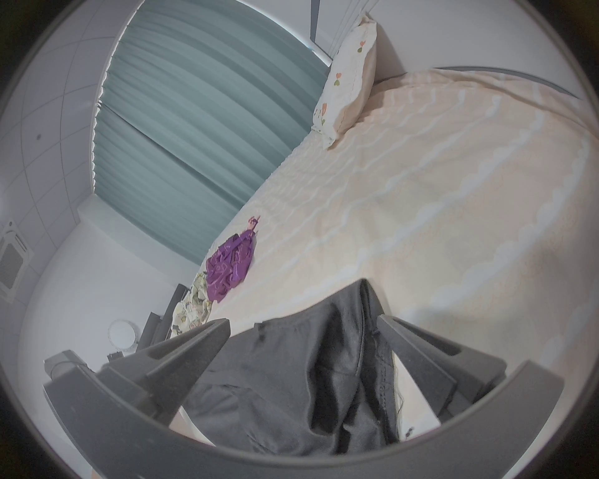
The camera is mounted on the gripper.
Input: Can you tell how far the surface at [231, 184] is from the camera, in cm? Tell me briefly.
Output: Looking through the camera, the surface at [231, 184] is about 165.2 cm away.
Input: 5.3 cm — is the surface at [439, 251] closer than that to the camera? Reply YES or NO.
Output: NO
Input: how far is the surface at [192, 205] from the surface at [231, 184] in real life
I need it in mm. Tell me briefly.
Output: A string stretched from the surface at [231, 184] to the surface at [192, 205] would measure 622 mm.
